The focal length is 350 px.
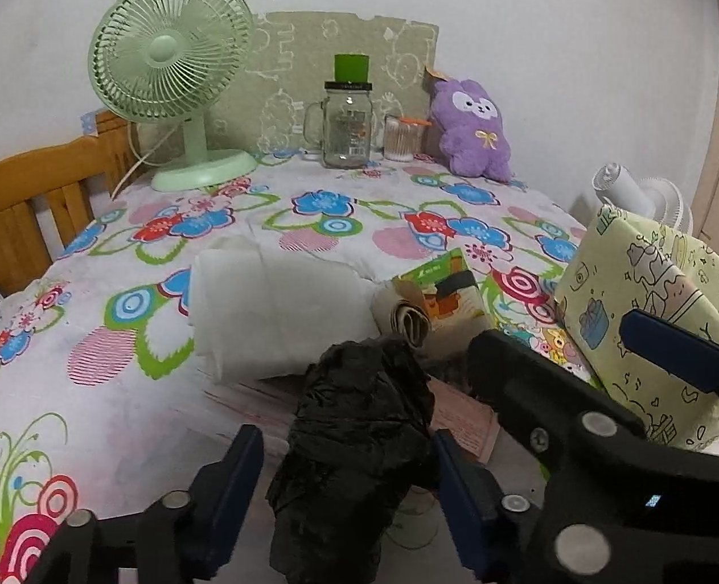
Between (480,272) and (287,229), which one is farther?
(287,229)

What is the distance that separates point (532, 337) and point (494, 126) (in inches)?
19.50

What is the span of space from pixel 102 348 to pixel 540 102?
0.867 metres

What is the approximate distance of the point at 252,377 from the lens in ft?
0.433

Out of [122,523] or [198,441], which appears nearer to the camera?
[122,523]

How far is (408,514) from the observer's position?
0.126 metres

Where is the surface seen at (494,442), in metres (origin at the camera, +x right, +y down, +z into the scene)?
(0.067, 0.072, 0.151)

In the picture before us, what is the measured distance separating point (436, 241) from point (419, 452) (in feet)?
0.849

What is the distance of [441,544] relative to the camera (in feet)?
0.376

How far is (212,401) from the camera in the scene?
0.167 metres

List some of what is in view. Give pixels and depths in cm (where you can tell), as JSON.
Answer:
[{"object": "glass jar mug", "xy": [345, 120]}, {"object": "green desk fan", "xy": [174, 75], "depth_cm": 32.1}, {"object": "green snack packet", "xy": [453, 291], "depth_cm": 19.2}, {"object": "crumpled black plastic bag", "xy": [351, 456], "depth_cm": 10.1}, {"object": "flowered tablecloth", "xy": [111, 376], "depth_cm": 17.2}, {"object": "white folded cloth", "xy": [271, 315], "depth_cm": 14.6}]

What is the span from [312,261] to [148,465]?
0.430 ft

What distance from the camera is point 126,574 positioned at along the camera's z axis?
84 mm

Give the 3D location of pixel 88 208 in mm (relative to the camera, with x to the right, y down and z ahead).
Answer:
(-549, -198, 550)

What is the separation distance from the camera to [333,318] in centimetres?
15.9

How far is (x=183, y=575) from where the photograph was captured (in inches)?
1.72

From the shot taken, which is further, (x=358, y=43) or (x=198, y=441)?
(x=358, y=43)

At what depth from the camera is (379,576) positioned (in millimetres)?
103
